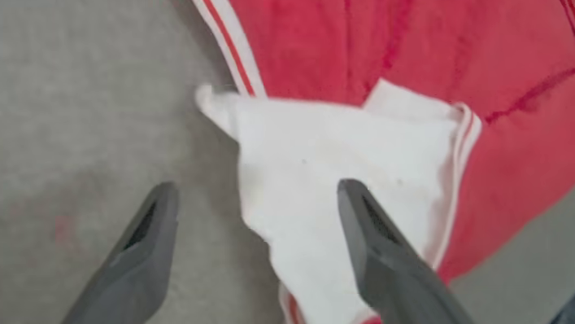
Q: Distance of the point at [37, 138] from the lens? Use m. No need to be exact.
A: roughly 0.14 m
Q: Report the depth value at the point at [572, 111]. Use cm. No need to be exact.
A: roughly 30 cm
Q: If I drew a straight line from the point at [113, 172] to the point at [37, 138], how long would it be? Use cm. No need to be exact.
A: roughly 3 cm
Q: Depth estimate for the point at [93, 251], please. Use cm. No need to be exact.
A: roughly 14 cm
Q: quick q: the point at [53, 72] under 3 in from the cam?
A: no
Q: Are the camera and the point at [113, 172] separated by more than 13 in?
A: no
